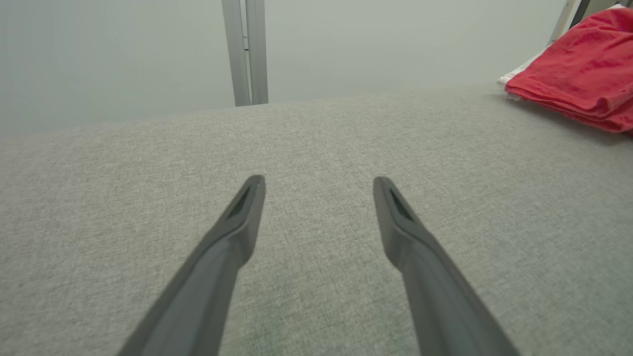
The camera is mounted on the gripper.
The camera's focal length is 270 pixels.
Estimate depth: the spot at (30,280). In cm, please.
12.1 cm, roughly.
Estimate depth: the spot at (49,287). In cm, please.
12.0 cm, roughly.
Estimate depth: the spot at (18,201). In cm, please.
16.2 cm, roughly.
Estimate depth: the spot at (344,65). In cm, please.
66.1 cm, roughly.
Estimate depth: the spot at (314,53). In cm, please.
61.4 cm, roughly.
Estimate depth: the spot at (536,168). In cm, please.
22.7 cm, roughly.
